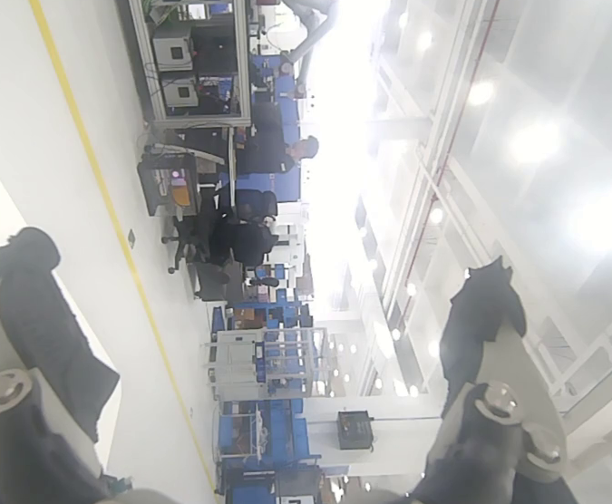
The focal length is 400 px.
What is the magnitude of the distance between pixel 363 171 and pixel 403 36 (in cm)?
216.5

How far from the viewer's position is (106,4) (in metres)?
2.331

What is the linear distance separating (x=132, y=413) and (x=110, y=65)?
225.5cm

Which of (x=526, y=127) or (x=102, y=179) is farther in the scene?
(x=526, y=127)

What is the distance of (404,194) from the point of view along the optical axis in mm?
6826

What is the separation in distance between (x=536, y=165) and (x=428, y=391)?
3570mm

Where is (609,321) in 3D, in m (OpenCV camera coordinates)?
(2.535, 0.591, 3.668)

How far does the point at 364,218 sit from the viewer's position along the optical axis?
24.467 feet

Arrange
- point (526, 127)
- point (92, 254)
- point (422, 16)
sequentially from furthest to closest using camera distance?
point (422, 16) → point (526, 127) → point (92, 254)

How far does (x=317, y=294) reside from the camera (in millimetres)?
7134

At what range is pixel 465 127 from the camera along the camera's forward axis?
222.08 inches

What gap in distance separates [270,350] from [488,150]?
384.2 centimetres

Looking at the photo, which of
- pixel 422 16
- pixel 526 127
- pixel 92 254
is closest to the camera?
pixel 92 254

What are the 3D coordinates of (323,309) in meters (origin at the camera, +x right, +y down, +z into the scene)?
(0.269, 1.029, 7.193)

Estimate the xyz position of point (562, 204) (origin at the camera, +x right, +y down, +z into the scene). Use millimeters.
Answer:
(2405, -446, 4103)

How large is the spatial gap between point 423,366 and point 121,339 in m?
5.362

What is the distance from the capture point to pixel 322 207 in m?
6.775

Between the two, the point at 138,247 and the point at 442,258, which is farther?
the point at 442,258

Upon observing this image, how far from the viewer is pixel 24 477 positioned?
7.1cm

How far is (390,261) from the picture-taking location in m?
7.249

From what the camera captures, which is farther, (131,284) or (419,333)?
(419,333)

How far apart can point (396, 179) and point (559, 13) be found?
3.106 metres

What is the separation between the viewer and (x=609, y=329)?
11.925ft
